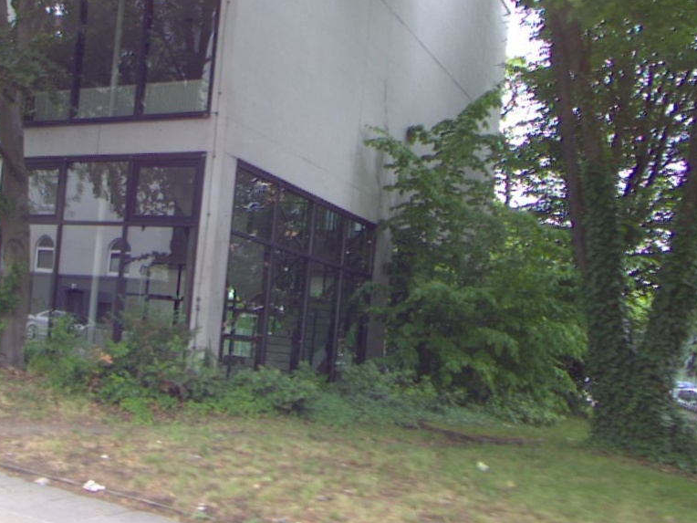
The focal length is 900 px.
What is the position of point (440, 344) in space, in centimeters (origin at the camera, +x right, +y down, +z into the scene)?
(174, 159, 1823)

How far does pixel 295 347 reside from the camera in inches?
794

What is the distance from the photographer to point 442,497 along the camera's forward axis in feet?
24.3

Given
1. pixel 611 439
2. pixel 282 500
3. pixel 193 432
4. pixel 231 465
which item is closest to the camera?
pixel 282 500

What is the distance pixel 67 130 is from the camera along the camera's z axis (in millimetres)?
14948

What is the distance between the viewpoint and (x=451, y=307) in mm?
18526

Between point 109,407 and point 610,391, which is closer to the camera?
point 109,407

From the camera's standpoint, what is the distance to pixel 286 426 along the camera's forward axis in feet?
34.5

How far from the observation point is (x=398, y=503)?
7075mm

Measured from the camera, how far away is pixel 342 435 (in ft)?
35.1

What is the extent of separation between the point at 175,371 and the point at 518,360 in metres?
8.72

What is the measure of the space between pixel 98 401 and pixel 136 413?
0.54m

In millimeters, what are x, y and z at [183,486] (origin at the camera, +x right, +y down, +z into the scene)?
(-1287, 1697, 6884)

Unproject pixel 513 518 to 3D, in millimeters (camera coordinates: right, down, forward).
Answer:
(1213, 1861, 6950)

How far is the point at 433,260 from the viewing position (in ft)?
63.4

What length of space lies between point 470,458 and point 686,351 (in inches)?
178

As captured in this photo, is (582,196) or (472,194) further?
(472,194)

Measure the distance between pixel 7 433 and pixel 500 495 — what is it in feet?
15.2

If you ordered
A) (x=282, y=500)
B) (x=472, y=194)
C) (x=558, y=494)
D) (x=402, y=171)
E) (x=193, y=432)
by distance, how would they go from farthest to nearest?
1. (x=472, y=194)
2. (x=402, y=171)
3. (x=193, y=432)
4. (x=558, y=494)
5. (x=282, y=500)

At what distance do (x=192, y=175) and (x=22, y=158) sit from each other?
3.56 metres

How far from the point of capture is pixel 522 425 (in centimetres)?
1710

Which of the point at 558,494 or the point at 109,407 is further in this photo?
the point at 109,407

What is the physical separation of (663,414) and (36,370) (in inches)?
340
